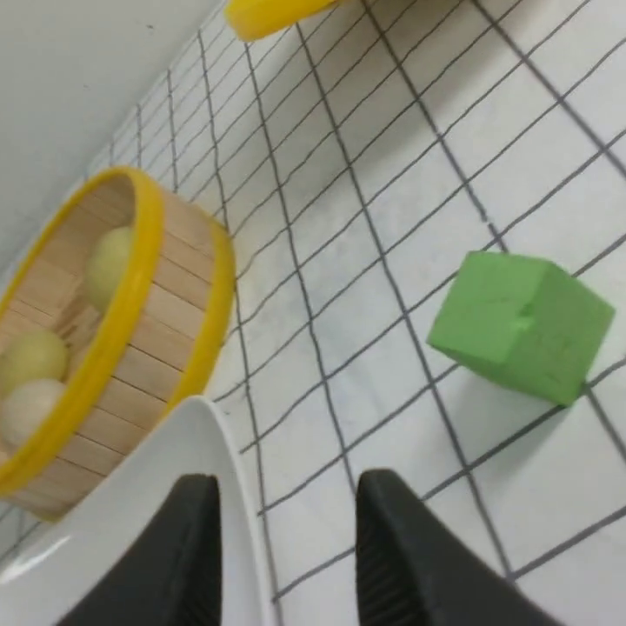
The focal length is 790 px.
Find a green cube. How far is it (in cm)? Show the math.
Position in the image: (520, 324)
Edge pixels: (450, 290), (595, 354)
Size in pixels = √((595 - 450)² + (354 - 290)²) = 158 px
True size ≈ 4.8 cm
Depth = focal length · true size / size in pixels = 790 · 4.8 / 158 = 24.0 cm
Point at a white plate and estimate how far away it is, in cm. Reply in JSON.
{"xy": [37, 588], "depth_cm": 45.2}
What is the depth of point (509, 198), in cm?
31.1
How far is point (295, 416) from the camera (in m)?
0.360
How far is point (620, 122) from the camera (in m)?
0.285
